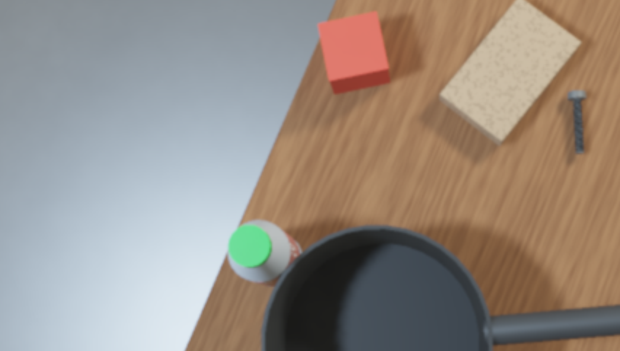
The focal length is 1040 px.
**Depth estimate for point (x=486, y=77), please. In millimeters, please.**
856 millimetres

**is the cube located at (x=354, y=53) closer than 2000 millimetres to the camera
Write 1 for yes and 0 for no.**
1

**Quick one: depth of point (x=198, y=292) in millimeters?**
1723 millimetres

**Guess how far the bottle located at (x=261, y=252) is from the lens. In millimeters, please.**
741 millimetres

**How far do you reckon the bottle located at (x=261, y=252) is from the bolt located at (x=578, y=123) in millimeters?**
296 millimetres

**What's the depth to the pot located at (x=412, y=340) in millimeters?**
847 millimetres

**Which of these is closer to the viewer: point (x=296, y=53) or the bolt located at (x=578, y=123)?**
the bolt located at (x=578, y=123)

**Measure the straight-line distance from the pot located at (x=412, y=340) to the cube located at (x=354, y=53). In millimeters, please.**
238 millimetres

